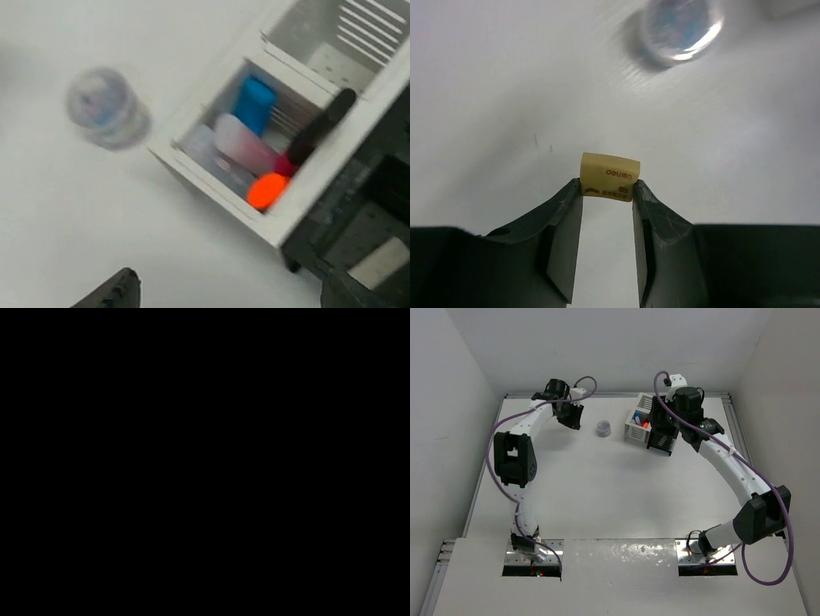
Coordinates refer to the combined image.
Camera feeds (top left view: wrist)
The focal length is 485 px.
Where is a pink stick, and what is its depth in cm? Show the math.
Position in the image: (243, 140)
Edge pixels: (229, 162), (253, 134)
Size in the image = sqrt((253 - 229)^2 + (162 - 134)^2) = 37 px
Physical size ≈ 2.4 cm
Depth = focal length * physical size / size in the image = 485 * 2.4 / 37 = 31.5 cm
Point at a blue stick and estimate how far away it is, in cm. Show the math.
Position in the image: (257, 103)
Edge pixels: (236, 96), (272, 114)
Size in the image = sqrt((272 - 236)^2 + (114 - 96)^2) = 40 px
Physical size ≈ 2.7 cm
Depth = focal length * physical size / size in the image = 485 * 2.7 / 40 = 32.7 cm
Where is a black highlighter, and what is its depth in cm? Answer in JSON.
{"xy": [299, 152], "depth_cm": 29.9}
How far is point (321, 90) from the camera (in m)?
0.298
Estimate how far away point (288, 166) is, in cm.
32.3
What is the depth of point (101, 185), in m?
0.445
